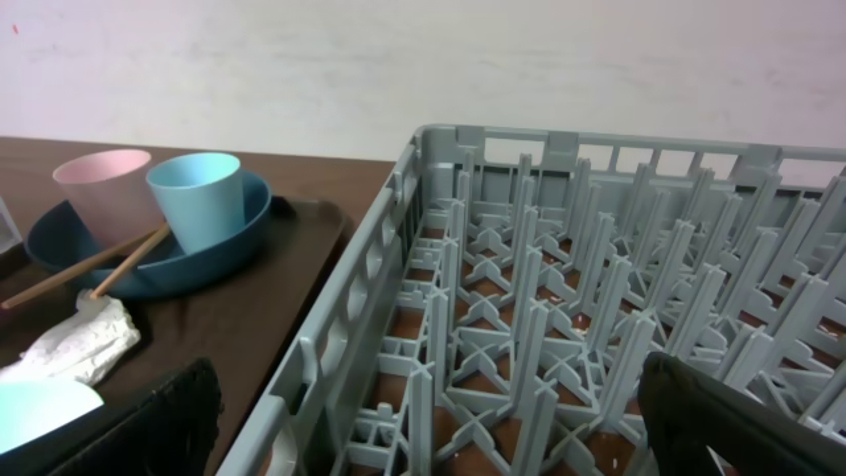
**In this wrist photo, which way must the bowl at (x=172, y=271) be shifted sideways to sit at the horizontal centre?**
right

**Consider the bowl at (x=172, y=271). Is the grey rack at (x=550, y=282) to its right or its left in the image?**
right

